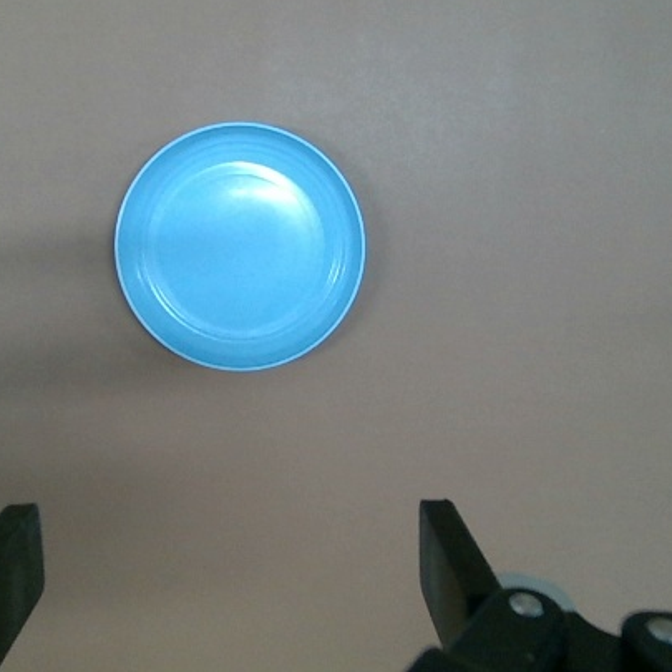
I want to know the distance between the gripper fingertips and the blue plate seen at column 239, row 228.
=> 373 mm
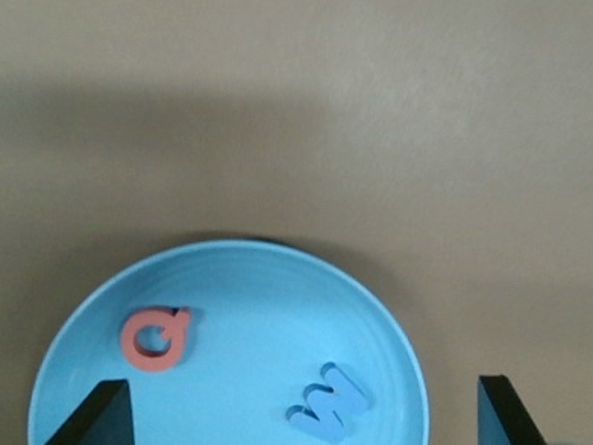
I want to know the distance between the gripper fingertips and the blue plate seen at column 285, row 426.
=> 167 mm
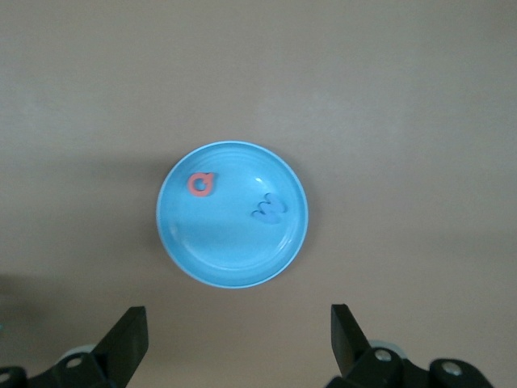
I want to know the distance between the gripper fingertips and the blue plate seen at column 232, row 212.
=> 267 mm
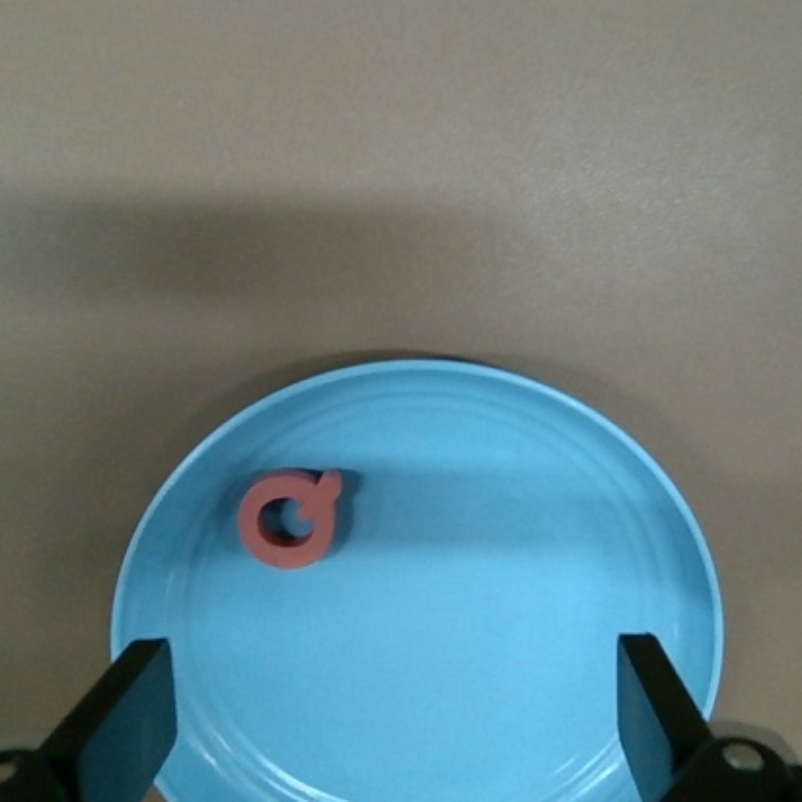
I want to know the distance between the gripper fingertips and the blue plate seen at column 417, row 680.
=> 112 mm
